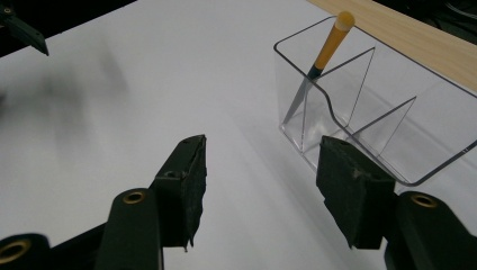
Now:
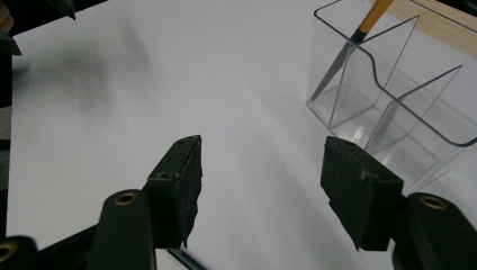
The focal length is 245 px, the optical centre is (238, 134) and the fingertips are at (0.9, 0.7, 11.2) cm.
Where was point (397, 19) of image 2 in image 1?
[353, 53]
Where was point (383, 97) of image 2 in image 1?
[340, 131]
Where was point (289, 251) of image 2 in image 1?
out of view
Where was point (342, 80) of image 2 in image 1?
[305, 111]
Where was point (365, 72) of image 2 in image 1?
[322, 106]
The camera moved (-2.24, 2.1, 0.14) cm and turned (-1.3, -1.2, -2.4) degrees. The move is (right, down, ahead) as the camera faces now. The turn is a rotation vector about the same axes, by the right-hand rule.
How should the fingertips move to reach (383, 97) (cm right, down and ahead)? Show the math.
Match in image 1: (340, 131)
Lens distortion: small
Corrected for the turn = (340, 131) rotated by (1.3, 1.2, 2.4) degrees = (346, 130)
Shift in x = 346 - 383 = -37 px
Pixels from centre = 346 - 238 = 108 px
Depth = (focal length * move right - pixels from centre * move ahead) / shift = (245 * (-2.24) - 108 * 0.14) / (-37) = (-548.8 - 15.12) / (-37) = -563.92 / (-37) = 15.2 cm
Right of the camera = (x - centre x) * depth / focal length = (383 - 238) * 15.2 / 245 = 9.0 cm
Down from the camera = (y - centre y) * depth / focal length = (97 - 134) * 15.2 / 245 = -2.3 cm
From the fingertips = (right, down, depth) - fingertips = (9.0, -2.3, 15.2) - (0.9, 0.7, 11.2) = (8.1, -3.0, 4.0) cm
Would the fingertips close on that exact spot? no
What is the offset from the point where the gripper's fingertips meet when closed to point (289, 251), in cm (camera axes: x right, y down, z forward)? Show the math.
Match in image 1: out of view, so can't triangulate
Depth by eye ~ 18.5 cm
Right of the camera = (x - centre x) * depth / focal length = (289 - 238) * 18.5 / 245 = 3.9 cm
Down from the camera = (y - centre y) * depth / focal length = (251 - 134) * 18.5 / 245 = 8.8 cm
From the fingertips = (right, down, depth) - fingertips = (3.9, 8.8, 18.5) - (0.9, 0.7, 11.2) = (3.0, 8.1, 7.3) cm
Would the fingertips close on that exact spot? no
